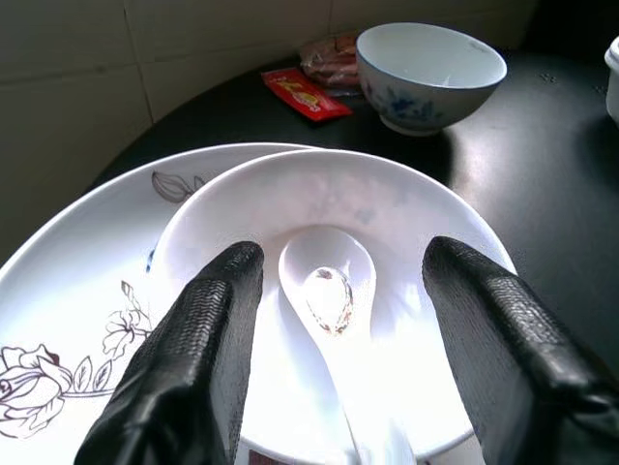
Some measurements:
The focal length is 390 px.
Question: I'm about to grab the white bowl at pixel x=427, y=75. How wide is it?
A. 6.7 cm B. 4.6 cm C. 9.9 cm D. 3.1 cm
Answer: C

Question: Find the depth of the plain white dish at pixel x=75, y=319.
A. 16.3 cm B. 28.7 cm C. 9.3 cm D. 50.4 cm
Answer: A

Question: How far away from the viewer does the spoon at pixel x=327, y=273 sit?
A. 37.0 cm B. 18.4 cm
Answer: B

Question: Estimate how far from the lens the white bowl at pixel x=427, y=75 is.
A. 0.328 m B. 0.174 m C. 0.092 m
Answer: A

